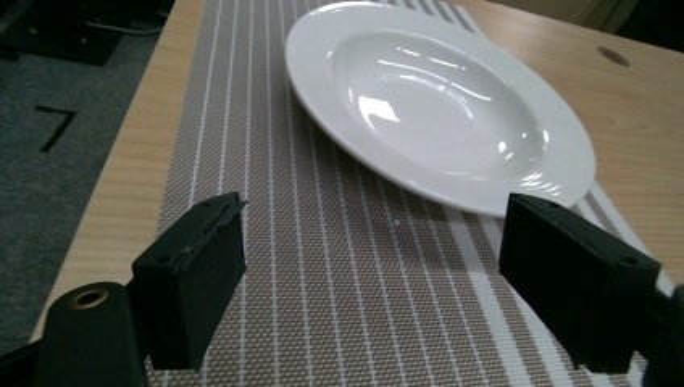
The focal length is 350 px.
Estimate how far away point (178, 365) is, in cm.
6.5
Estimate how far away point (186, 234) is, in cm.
7.1
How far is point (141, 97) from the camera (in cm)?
19.8
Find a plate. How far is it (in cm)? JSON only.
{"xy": [431, 104], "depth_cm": 27.5}
